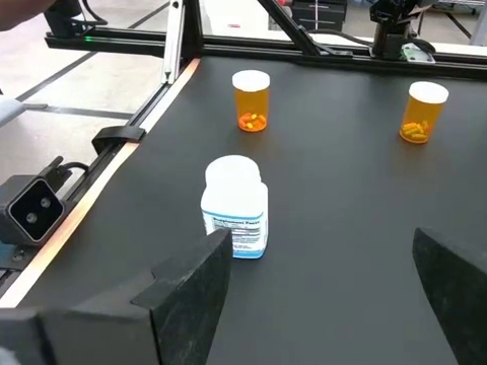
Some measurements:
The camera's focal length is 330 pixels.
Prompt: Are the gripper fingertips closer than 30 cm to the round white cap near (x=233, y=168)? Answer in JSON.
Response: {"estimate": true}

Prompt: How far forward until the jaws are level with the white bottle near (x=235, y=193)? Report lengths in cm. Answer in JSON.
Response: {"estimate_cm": 13.0}

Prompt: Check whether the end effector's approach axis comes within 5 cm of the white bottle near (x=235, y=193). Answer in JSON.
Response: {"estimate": false}

